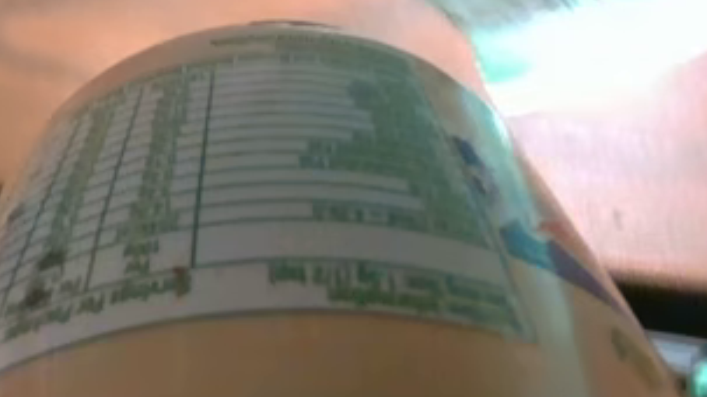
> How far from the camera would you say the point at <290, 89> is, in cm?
8.2 centimeters.
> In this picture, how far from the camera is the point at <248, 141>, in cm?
7.5 centimeters.
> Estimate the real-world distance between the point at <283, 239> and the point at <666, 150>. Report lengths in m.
0.142 meters.
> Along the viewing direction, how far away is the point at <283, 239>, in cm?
6.5 centimeters.
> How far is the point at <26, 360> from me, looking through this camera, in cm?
5.8 centimeters.
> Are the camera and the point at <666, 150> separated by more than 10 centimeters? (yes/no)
Yes.
